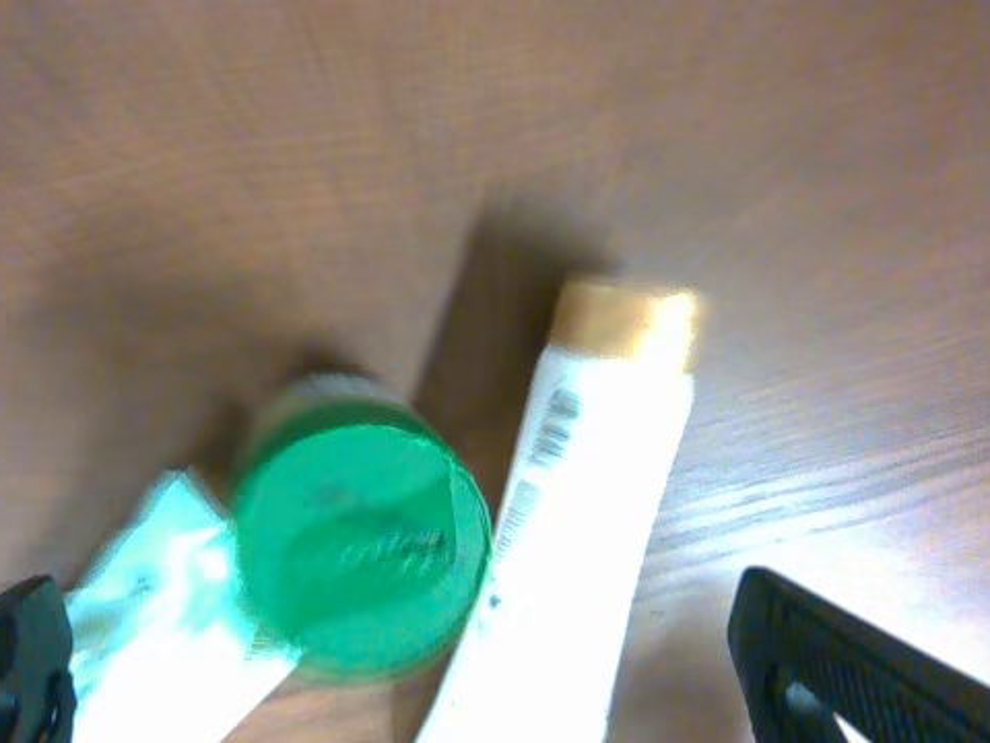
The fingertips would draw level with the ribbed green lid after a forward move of 0.06 meters.
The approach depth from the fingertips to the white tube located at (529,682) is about 0.08 meters.
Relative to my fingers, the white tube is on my right.
